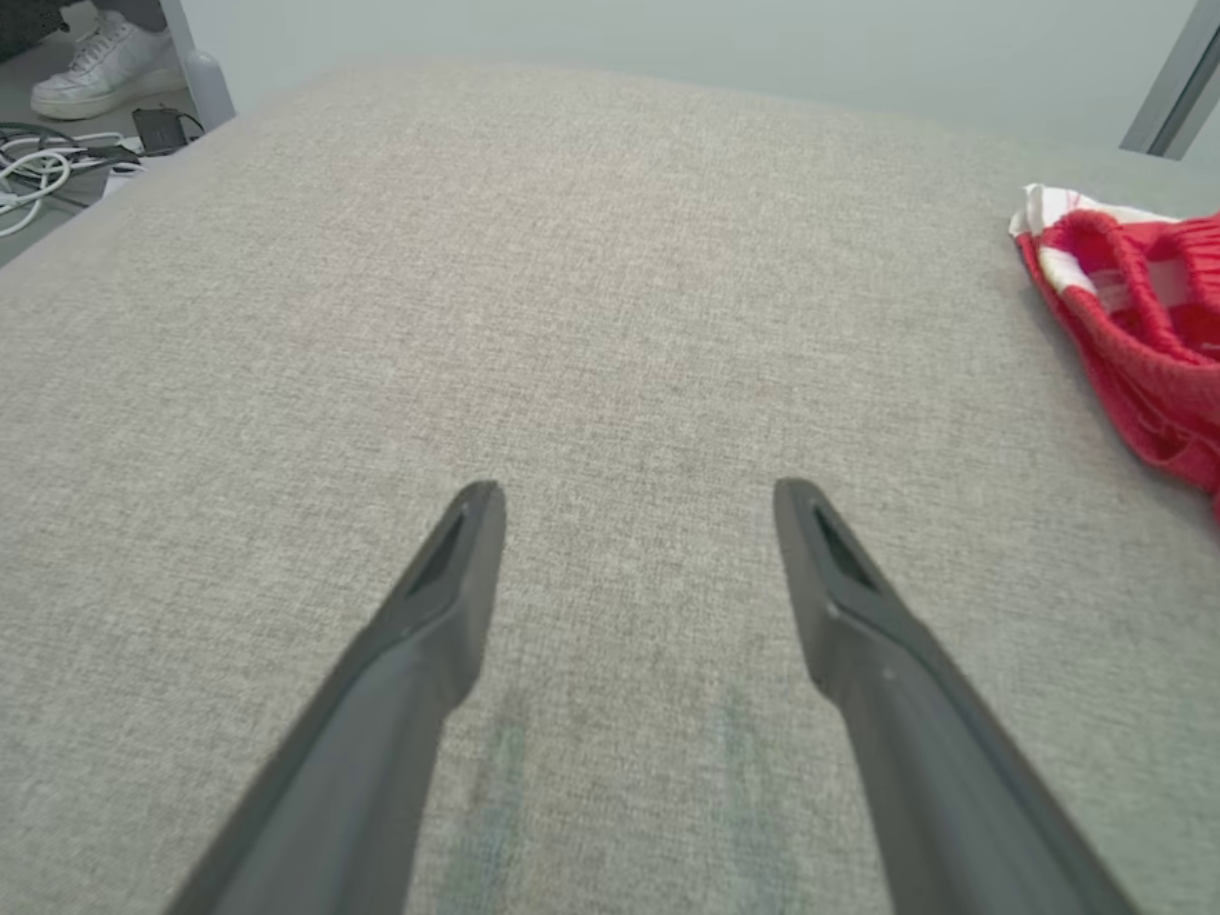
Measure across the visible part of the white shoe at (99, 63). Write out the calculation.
Real size ≈ 13.2 cm
Endpoints: (90, 34), (113, 107)
Size in pixels = sqrt((113 - 90)^2 + (107 - 34)^2) = 77 px
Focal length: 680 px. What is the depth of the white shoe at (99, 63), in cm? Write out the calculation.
Distance = focal length * real size / size in pixels = 680 * 13.2 / 77 = 116.6 cm
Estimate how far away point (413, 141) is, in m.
0.306
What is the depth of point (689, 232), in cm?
25.6
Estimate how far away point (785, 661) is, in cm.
14.8
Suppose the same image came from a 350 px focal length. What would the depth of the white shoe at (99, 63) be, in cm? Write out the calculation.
Distance = focal length * real size / size in pixels = 350 * 13.2 / 77 = 60.0 cm
